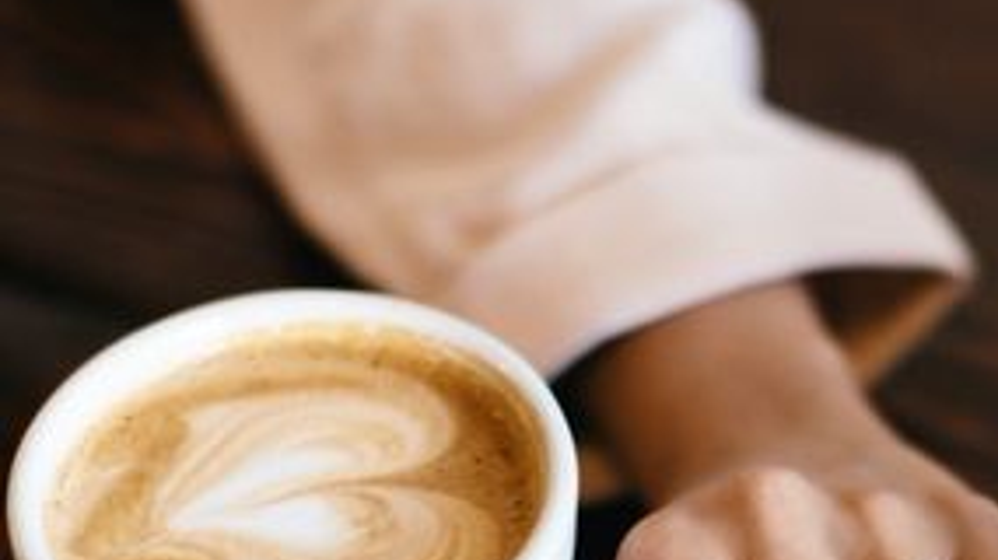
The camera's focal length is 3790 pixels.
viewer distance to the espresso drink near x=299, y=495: 62.6 centimeters.
